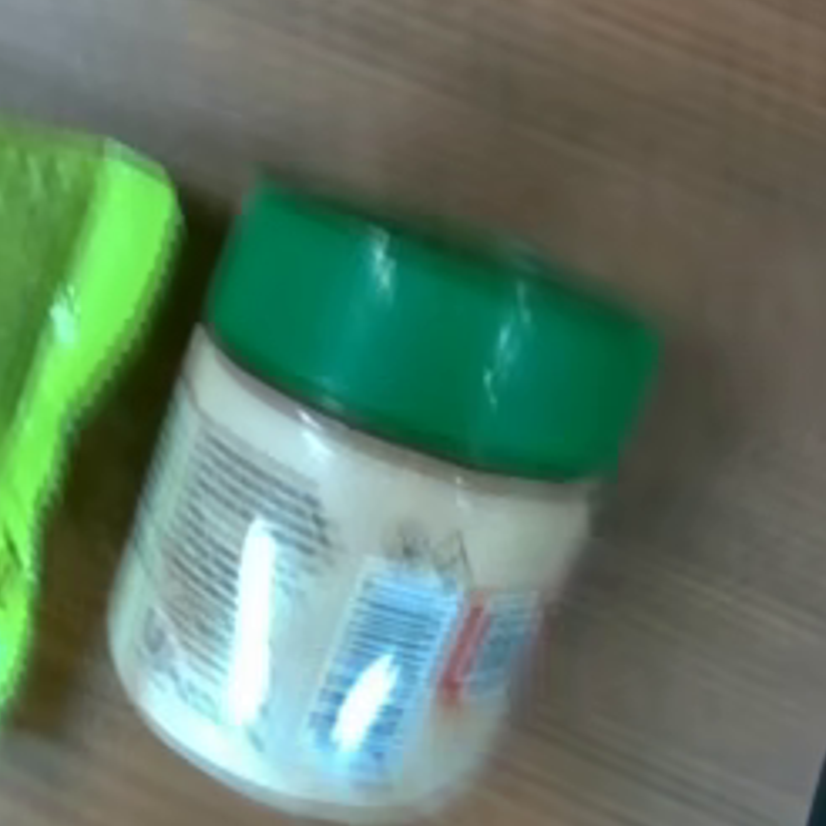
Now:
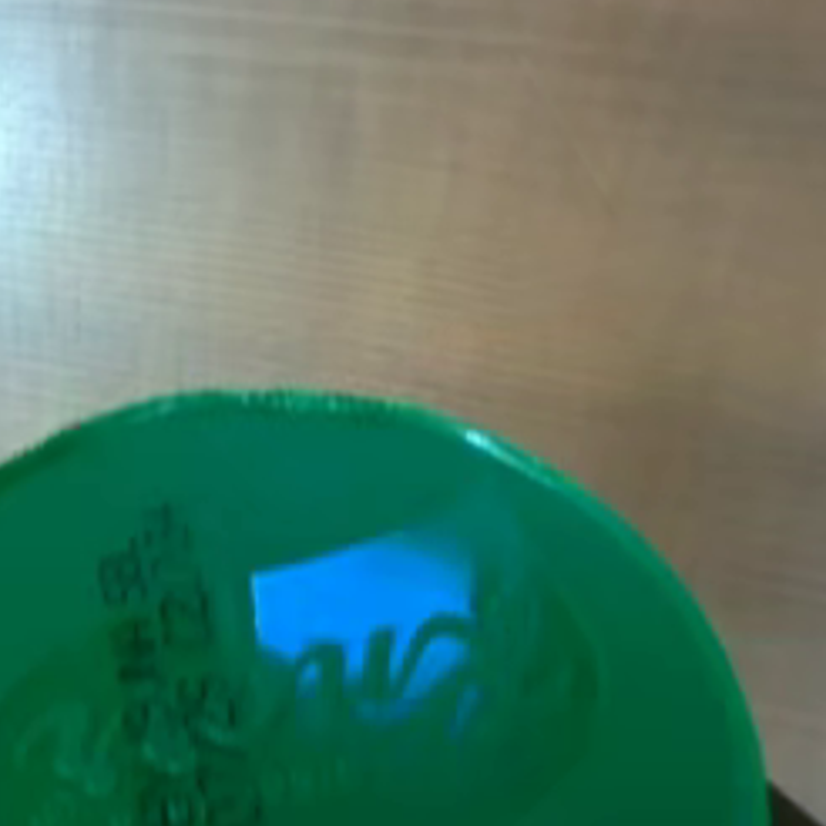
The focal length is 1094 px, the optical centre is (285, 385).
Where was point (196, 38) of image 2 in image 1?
out of view
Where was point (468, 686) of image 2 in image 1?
moved
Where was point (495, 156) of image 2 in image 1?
out of view
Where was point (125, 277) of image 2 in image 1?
out of view
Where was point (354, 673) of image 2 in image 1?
out of view
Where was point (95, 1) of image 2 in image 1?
out of view
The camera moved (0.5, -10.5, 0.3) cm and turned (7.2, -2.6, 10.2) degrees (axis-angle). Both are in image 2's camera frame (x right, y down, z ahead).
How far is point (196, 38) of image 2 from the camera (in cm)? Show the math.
Match in image 1: out of view, so can't triangulate
Depth by eye ≈ 19.4 cm
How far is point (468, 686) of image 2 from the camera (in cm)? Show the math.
Match in image 1: it moved, so can't triangulate
Depth by eye ≈ 6.7 cm
